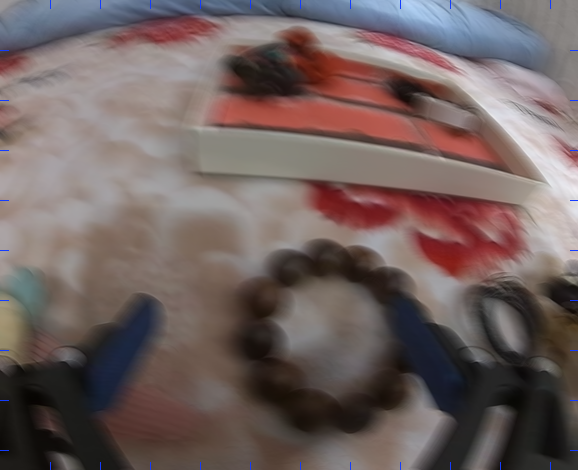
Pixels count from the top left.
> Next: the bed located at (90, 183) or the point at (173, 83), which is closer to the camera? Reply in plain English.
Comparing how far the bed located at (90, 183) and the point at (173, 83) are from the camera, the nearer is the bed located at (90, 183).
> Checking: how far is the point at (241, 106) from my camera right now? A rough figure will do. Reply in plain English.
From the lens, the point at (241, 106) is about 9 in away.
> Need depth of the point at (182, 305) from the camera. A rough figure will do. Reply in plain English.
The distance from the camera to the point at (182, 305) is 5 in.
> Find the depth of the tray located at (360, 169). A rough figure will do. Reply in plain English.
The tray located at (360, 169) is at a depth of 7 in.
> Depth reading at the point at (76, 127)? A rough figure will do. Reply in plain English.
The point at (76, 127) has a depth from the camera of 8 in.
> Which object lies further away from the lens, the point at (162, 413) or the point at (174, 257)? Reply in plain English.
Seen from the camera, of the point at (162, 413) and the point at (174, 257) the further one is the point at (174, 257).
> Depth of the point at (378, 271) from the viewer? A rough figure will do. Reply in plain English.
From where the picture was taken, the point at (378, 271) is about 6 in away.
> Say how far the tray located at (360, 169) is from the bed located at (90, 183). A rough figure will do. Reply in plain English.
The real-world distance between the tray located at (360, 169) and the bed located at (90, 183) is approximately 7 in.
